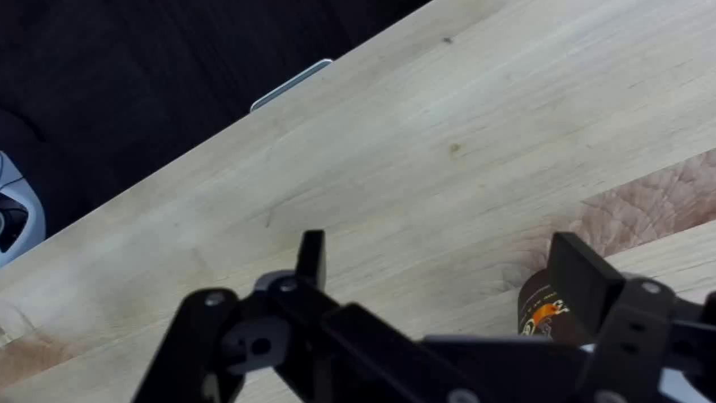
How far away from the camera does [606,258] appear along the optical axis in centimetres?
26.8

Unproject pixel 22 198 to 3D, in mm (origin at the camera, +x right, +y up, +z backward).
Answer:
(-1035, 9, -1288)

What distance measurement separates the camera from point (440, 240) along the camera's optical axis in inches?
11.39

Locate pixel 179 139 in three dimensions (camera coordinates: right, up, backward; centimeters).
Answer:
(-54.4, 18.9, -126.9)

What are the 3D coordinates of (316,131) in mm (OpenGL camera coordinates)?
(-29, 48, -287)

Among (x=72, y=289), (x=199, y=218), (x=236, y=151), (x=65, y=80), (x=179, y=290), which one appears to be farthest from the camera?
(x=65, y=80)

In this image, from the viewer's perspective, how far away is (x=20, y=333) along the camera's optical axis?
1.384 feet

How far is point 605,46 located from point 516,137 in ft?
0.222

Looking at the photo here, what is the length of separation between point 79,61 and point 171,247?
1.254 meters

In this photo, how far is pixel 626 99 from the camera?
0.239m

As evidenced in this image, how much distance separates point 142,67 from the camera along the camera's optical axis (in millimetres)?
1231

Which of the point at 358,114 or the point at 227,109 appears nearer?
the point at 358,114

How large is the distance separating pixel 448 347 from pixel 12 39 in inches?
68.30

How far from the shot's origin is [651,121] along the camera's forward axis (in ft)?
0.785

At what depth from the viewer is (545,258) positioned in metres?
0.277

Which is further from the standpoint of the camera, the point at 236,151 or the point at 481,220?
the point at 236,151

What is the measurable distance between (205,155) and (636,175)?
0.290 m

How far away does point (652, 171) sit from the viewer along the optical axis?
247mm

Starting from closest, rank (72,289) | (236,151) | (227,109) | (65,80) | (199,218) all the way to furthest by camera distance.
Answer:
(236,151) < (199,218) < (72,289) < (227,109) < (65,80)

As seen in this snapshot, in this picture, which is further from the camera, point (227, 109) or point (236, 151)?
point (227, 109)

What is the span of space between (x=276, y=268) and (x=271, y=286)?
0.220m

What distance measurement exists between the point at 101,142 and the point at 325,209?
132.6cm

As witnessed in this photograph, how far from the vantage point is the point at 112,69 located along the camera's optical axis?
125.8cm
